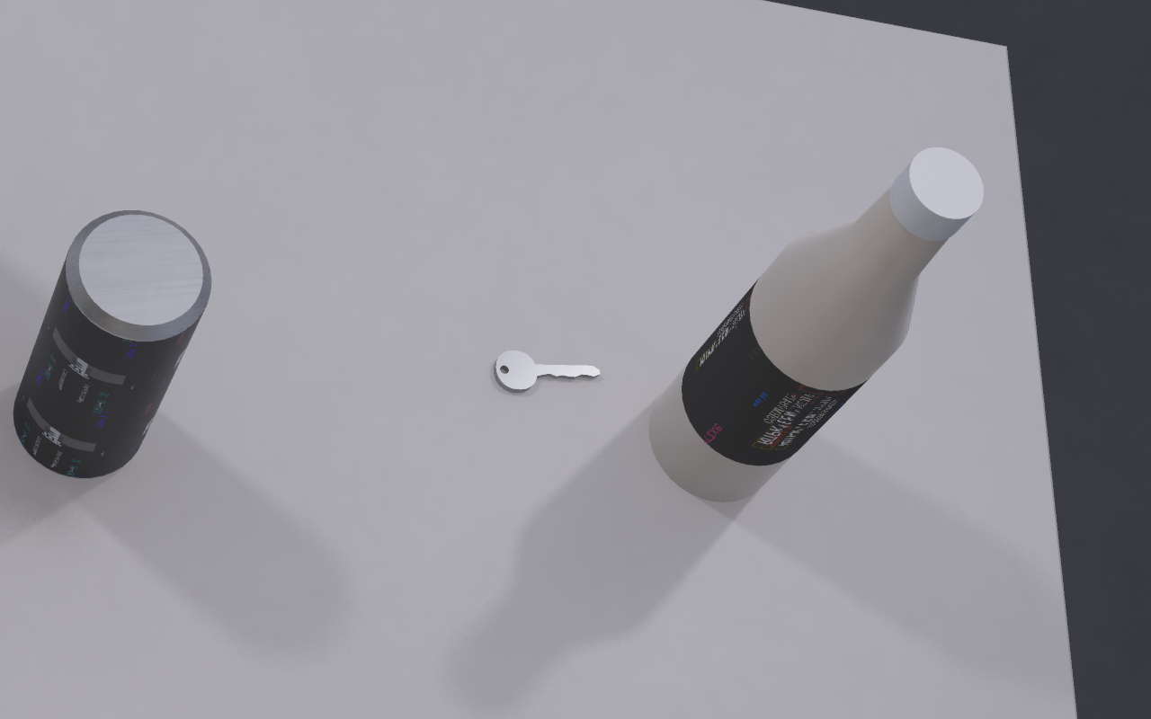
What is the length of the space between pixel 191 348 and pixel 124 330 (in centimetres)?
15.5

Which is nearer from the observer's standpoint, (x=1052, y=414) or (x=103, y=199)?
(x=103, y=199)

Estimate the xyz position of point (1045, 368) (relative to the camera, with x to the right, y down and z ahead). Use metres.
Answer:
(0.379, 0.008, 2.148)

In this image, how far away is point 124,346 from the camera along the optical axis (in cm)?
95.6

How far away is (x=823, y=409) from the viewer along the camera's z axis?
1.077m

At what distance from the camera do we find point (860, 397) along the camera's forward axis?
120.5 cm

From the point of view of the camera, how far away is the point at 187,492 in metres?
1.075

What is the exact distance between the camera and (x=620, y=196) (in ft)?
3.967

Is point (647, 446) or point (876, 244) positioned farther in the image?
point (647, 446)

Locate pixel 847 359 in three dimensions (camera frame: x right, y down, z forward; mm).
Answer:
(106, 0, 1037)

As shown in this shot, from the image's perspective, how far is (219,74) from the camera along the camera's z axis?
3.828 feet

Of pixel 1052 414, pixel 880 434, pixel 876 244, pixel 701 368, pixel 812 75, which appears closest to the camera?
pixel 876 244

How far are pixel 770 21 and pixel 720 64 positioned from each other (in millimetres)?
40

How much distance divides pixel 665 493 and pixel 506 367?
0.288 ft

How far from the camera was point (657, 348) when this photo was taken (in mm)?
1180

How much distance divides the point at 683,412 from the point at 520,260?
0.110 m

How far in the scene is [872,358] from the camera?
1041mm
